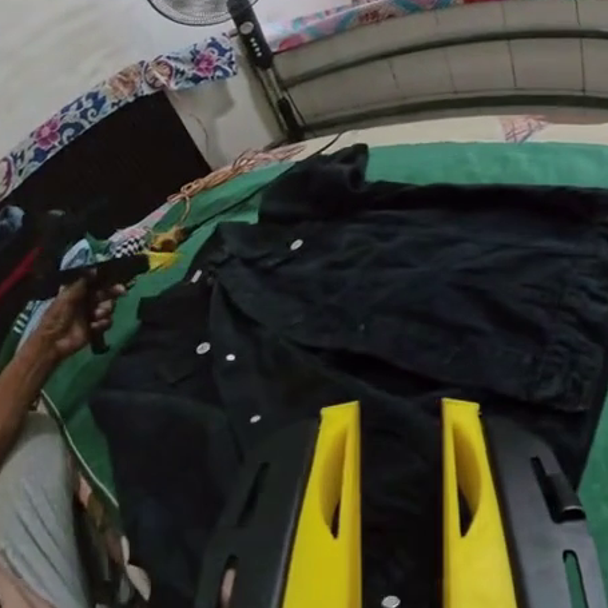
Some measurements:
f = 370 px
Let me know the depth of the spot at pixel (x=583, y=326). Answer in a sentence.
The spot at pixel (x=583, y=326) is at a depth of 0.288 meters.
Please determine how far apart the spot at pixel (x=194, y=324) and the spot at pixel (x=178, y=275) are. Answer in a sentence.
The direct distance between the spot at pixel (x=194, y=324) and the spot at pixel (x=178, y=275) works out to 0.287 meters.
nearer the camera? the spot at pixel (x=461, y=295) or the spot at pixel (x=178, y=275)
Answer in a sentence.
In this photo, of the spot at pixel (x=461, y=295) and the spot at pixel (x=178, y=275), the one closer to the camera is the spot at pixel (x=461, y=295).
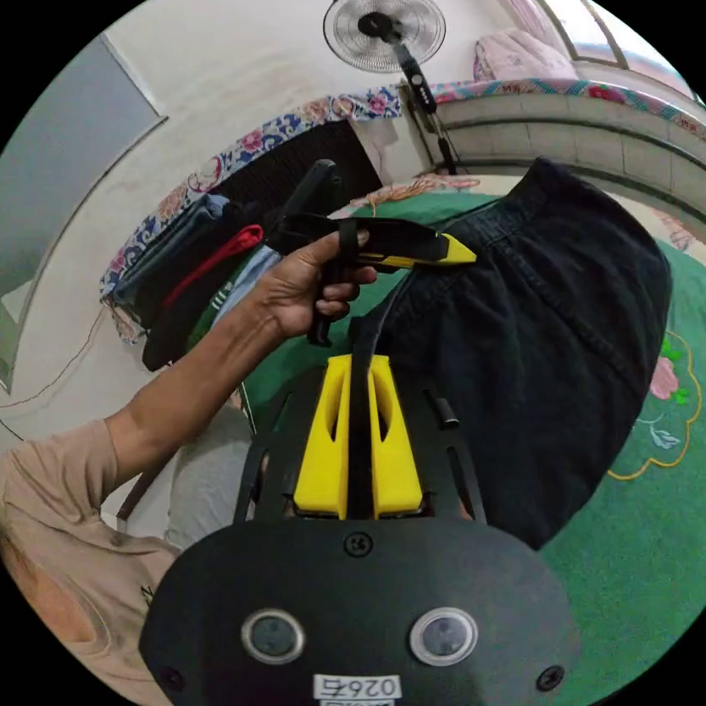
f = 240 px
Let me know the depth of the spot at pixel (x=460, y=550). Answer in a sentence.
The spot at pixel (x=460, y=550) is at a depth of 0.039 meters.
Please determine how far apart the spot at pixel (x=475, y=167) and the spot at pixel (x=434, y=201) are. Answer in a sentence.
The direct distance between the spot at pixel (x=475, y=167) and the spot at pixel (x=434, y=201) works out to 1.101 meters.
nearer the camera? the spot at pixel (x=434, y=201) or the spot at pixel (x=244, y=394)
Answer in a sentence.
In this photo, of the spot at pixel (x=434, y=201) and the spot at pixel (x=244, y=394), the one closer to the camera is the spot at pixel (x=244, y=394).
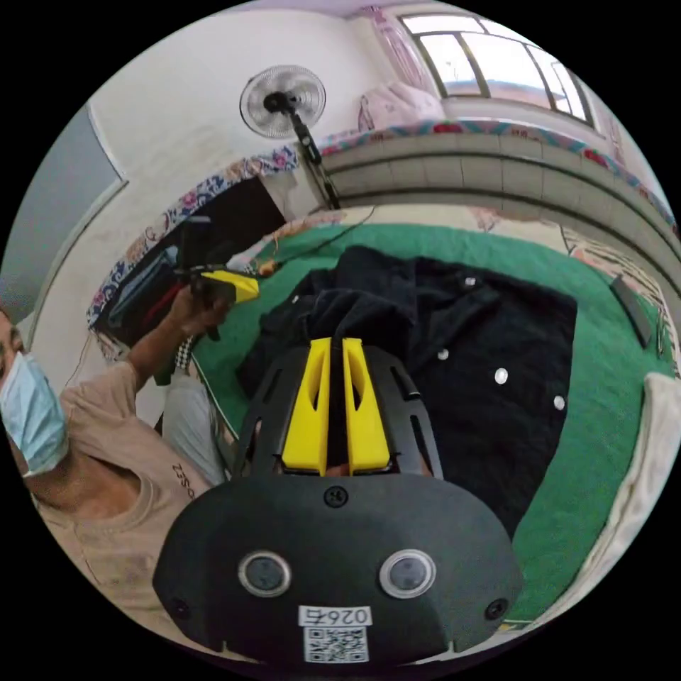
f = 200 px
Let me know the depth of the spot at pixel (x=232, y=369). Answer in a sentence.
The spot at pixel (x=232, y=369) is at a depth of 0.573 meters.
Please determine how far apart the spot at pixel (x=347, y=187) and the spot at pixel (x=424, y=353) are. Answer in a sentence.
The direct distance between the spot at pixel (x=347, y=187) and the spot at pixel (x=424, y=353) works out to 1.858 meters.
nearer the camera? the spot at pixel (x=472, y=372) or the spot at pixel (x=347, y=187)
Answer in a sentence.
In this photo, of the spot at pixel (x=472, y=372) and the spot at pixel (x=347, y=187), the one closer to the camera is the spot at pixel (x=472, y=372).
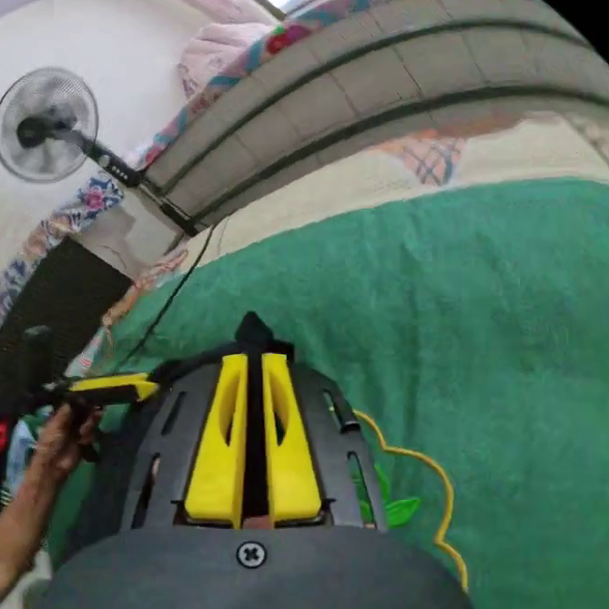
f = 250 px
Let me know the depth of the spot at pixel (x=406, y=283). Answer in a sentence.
The spot at pixel (x=406, y=283) is at a depth of 0.282 meters.
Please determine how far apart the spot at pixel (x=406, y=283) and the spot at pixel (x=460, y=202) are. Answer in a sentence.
The direct distance between the spot at pixel (x=406, y=283) and the spot at pixel (x=460, y=202) works out to 0.163 meters.
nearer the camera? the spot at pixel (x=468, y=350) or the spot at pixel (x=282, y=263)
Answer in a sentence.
In this photo, of the spot at pixel (x=468, y=350) and the spot at pixel (x=282, y=263), the one closer to the camera is the spot at pixel (x=468, y=350).
